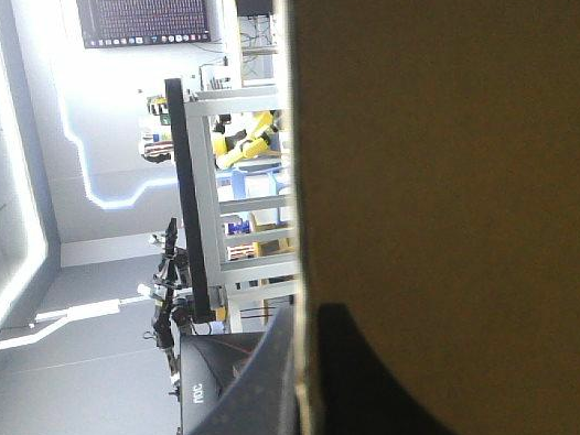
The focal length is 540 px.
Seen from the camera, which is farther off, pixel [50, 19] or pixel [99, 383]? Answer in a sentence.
Of pixel [50, 19] and pixel [99, 383], the one with the larger depth is pixel [50, 19].
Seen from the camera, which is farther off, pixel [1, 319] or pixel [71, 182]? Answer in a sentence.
Of pixel [1, 319] and pixel [71, 182], the one with the larger depth is pixel [71, 182].
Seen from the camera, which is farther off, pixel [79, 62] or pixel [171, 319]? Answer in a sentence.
Of pixel [79, 62] and pixel [171, 319], the one with the larger depth is pixel [79, 62].
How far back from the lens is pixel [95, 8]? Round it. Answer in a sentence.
Along the camera's viewing axis, pixel [95, 8] is 4.9 m out.
